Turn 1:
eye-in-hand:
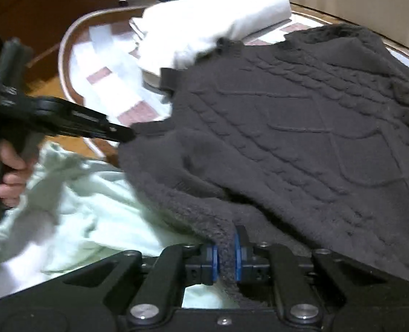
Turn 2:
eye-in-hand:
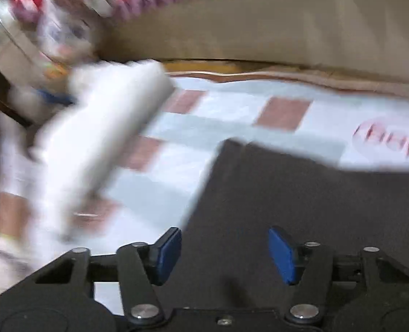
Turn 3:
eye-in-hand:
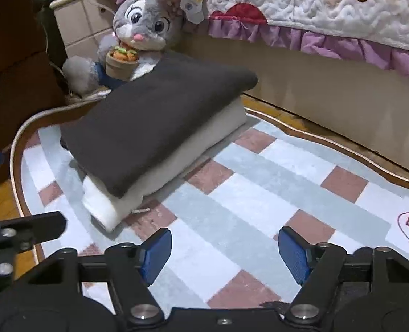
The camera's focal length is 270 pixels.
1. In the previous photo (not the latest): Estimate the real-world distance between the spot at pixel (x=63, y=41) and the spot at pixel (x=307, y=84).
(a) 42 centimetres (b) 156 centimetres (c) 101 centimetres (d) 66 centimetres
(d)
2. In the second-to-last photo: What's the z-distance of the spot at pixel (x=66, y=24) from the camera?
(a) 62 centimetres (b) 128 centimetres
(a)
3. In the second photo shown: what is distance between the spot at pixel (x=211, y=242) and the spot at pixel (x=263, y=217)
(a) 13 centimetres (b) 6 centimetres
(b)
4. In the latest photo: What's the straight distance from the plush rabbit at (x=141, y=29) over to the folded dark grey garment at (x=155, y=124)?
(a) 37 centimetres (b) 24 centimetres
(a)
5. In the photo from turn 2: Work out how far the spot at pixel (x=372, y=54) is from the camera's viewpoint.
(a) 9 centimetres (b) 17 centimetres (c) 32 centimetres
(c)
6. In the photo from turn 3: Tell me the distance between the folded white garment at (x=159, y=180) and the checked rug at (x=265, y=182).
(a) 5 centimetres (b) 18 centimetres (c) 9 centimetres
(b)
